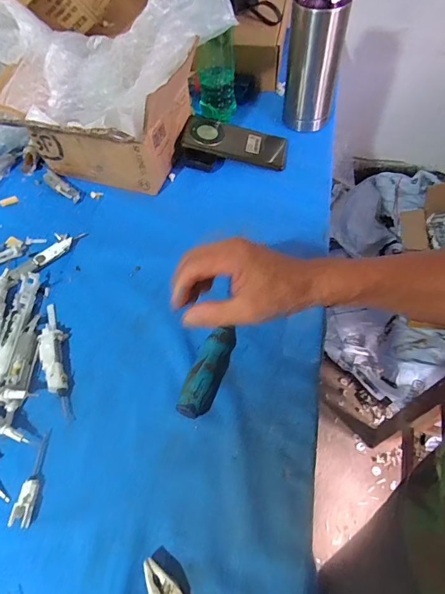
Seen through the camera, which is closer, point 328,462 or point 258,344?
point 258,344

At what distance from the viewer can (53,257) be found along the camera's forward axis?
0.524 meters

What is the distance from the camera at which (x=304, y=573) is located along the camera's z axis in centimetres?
35.3

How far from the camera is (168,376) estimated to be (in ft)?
1.430

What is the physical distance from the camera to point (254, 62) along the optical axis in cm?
66.0

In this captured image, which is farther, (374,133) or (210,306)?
(374,133)

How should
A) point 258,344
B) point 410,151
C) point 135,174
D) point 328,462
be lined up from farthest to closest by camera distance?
point 410,151 > point 328,462 > point 135,174 > point 258,344

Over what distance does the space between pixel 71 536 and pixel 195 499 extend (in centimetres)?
12.1

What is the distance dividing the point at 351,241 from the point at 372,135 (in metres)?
0.289

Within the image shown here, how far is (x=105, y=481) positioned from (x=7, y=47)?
2.042ft

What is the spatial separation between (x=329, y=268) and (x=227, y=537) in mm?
265

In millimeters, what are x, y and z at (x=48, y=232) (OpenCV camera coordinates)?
(-254, -94, 557)

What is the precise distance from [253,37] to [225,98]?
11.8 cm

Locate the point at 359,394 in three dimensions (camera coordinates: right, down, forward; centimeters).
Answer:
(36.2, 25.6, 103.0)

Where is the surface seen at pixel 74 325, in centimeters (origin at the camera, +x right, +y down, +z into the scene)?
(-18.6, 3.5, 48.2)

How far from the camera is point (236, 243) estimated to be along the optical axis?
1.176ft

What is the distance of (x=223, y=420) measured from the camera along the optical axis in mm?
407

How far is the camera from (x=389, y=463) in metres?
0.961

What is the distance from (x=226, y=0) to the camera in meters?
0.470

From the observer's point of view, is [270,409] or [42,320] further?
[42,320]

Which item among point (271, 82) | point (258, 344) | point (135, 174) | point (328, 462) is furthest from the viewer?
point (328, 462)

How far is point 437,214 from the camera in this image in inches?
41.84

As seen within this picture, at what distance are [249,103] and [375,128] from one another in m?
0.500
